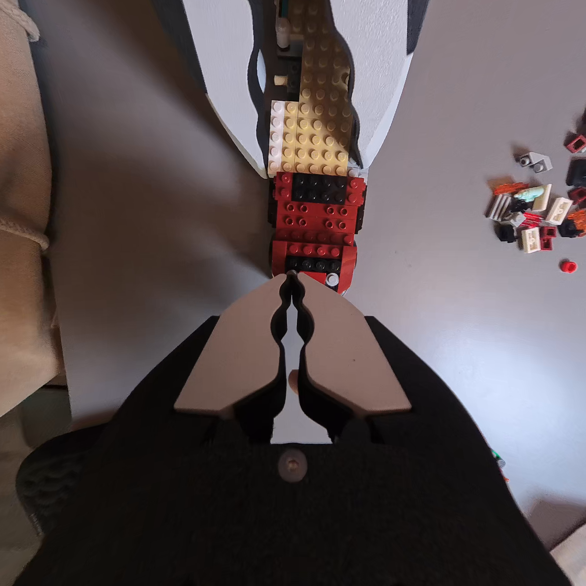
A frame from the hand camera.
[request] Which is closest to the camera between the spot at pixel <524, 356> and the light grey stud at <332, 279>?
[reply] The light grey stud at <332, 279>.
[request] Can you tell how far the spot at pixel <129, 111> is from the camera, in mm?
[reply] Roughly 164 mm.
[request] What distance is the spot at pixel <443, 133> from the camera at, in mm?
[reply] The camera is 161 mm from the spot at pixel <443, 133>.
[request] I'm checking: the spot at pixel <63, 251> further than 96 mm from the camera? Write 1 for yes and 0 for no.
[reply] 1
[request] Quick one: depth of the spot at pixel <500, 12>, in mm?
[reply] The depth is 148 mm.
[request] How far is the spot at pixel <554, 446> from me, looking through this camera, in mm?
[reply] Close to 201 mm.
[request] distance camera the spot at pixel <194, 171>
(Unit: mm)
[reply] Around 170 mm.
